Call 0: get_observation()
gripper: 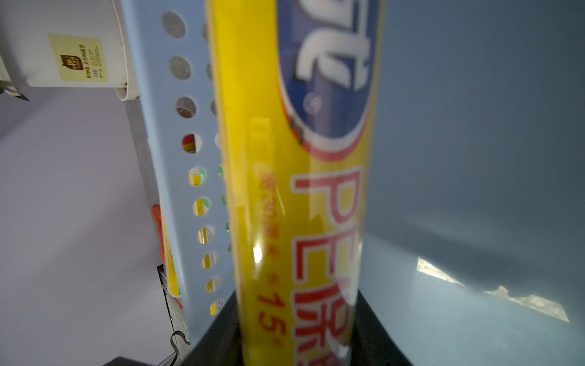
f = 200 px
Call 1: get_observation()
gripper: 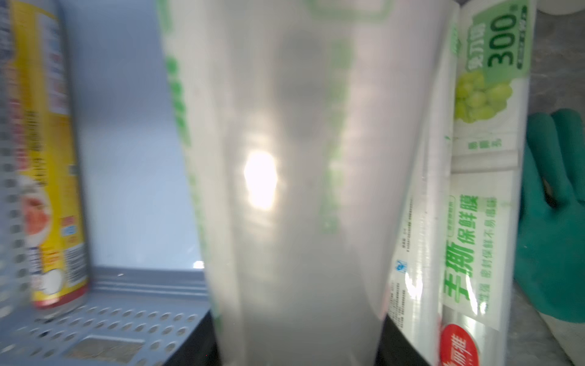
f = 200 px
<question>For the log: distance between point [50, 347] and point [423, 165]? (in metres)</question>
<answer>0.35</answer>
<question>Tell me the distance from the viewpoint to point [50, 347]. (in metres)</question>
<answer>0.19</answer>
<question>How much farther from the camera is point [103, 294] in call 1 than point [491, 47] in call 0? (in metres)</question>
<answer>0.16</answer>
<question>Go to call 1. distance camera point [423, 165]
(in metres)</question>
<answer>0.15</answer>
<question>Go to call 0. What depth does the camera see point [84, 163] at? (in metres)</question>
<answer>0.43</answer>
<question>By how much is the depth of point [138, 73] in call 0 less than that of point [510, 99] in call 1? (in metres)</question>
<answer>0.06</answer>
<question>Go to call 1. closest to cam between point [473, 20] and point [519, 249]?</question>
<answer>point [473, 20]</answer>
